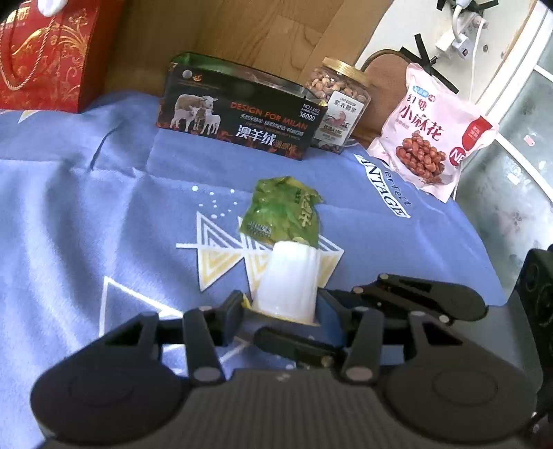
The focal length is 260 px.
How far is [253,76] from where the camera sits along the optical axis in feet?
1.127

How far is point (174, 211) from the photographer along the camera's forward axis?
18.5cm

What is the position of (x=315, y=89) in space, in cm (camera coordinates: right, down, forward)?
(5.1, -23.5, 35.9)

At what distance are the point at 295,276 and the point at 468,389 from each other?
11.7 cm

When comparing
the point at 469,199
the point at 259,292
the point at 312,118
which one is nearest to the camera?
the point at 259,292

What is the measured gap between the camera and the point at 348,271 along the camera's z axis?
0.737ft

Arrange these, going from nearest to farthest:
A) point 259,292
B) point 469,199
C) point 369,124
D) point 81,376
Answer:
point 81,376
point 259,292
point 369,124
point 469,199

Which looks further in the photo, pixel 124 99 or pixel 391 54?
pixel 391 54

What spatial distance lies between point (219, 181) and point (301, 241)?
0.308 ft

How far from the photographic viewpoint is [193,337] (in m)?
0.075

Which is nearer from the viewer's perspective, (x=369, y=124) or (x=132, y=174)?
(x=132, y=174)

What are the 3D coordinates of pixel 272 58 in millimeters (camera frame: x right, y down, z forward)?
(-18, -301, 358)

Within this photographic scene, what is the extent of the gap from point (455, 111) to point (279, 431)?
553 mm

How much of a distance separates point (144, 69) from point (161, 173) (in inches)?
10.04

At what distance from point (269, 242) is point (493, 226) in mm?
624

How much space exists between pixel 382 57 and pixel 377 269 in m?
0.408

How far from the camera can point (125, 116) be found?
0.244 metres

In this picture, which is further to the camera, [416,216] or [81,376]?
[416,216]

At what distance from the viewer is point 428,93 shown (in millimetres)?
379

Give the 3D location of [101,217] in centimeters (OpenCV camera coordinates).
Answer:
(-13.0, -1.4, 15.1)

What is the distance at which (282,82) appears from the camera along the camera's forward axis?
0.358 meters

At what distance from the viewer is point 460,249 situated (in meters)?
0.369

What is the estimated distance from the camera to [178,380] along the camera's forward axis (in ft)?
0.181
